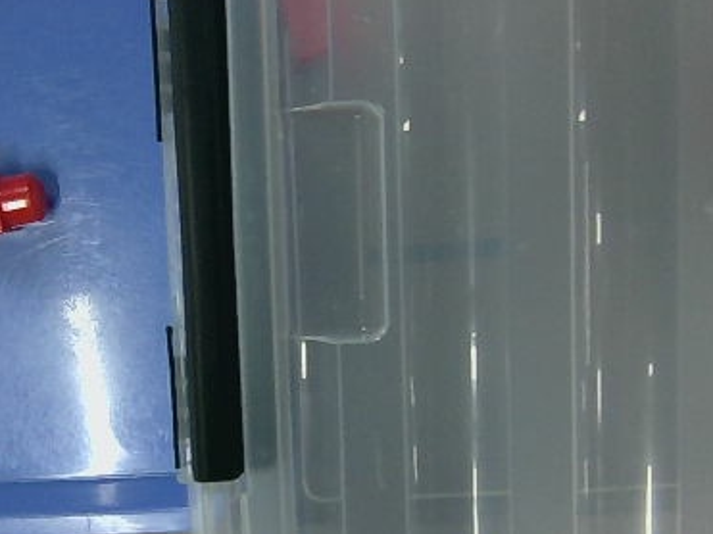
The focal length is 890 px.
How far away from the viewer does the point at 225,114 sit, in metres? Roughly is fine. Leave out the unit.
0.31
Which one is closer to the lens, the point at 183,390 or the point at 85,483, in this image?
point at 183,390
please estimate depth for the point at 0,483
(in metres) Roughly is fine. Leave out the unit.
0.48
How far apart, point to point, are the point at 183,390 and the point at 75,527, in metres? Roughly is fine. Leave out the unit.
0.19
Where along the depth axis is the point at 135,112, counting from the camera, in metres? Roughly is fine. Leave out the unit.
0.48
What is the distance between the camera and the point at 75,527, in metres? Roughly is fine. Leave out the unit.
0.46
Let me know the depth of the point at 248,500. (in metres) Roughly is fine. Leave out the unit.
0.32
